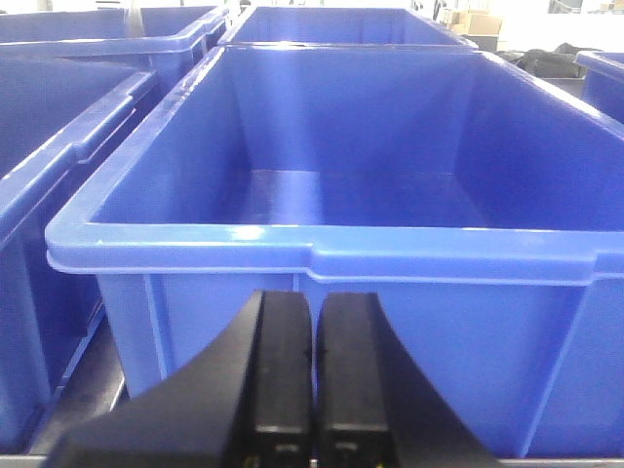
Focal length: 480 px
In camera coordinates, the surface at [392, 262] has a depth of 21 centimeters.
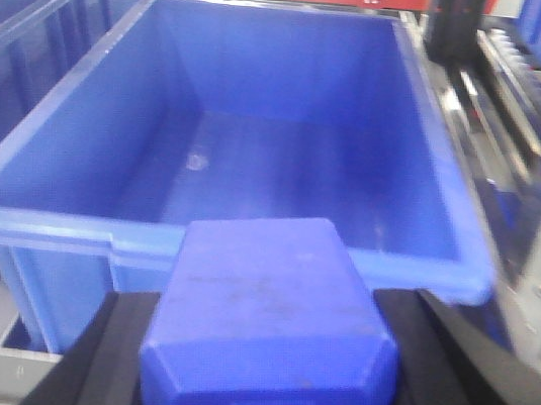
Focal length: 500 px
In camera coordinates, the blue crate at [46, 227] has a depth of 32 centimeters.
